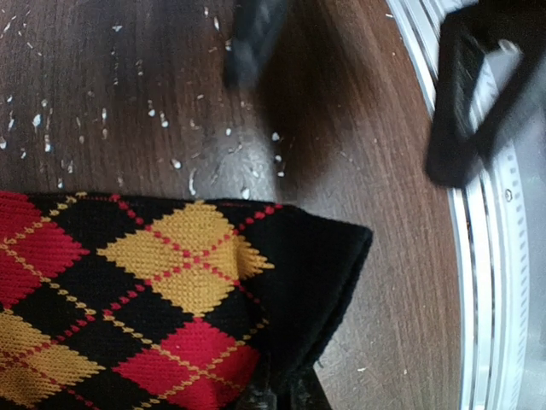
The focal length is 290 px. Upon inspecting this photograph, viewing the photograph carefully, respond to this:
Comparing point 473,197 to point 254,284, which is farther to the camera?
point 473,197

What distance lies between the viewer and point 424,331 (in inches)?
5.25

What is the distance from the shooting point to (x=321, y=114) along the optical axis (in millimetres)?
114

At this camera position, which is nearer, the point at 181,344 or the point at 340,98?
the point at 181,344

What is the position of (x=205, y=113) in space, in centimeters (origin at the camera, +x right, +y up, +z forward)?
(-2.6, 3.5, 9.4)

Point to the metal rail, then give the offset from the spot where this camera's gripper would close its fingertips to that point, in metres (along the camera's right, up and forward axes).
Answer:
(486, 282), offset (0.145, 0.004, 0.071)

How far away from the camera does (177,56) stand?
9.0cm

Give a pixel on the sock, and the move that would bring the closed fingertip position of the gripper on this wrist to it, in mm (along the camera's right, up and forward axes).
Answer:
(171, 290), offset (-34, 30, -12)

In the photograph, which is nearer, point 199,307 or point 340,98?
point 199,307

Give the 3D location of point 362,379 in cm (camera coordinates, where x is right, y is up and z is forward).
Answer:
(3.8, -7.7, 11.4)

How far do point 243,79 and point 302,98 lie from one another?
0.083 ft

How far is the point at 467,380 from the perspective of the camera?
0.155m

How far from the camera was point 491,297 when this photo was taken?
16.7 cm

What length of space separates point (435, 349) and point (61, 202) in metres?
0.189

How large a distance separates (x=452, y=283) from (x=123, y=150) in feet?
0.577

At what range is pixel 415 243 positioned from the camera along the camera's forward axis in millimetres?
132

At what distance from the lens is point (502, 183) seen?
0.178 m

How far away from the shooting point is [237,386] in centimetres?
8.5

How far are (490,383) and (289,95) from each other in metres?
0.269
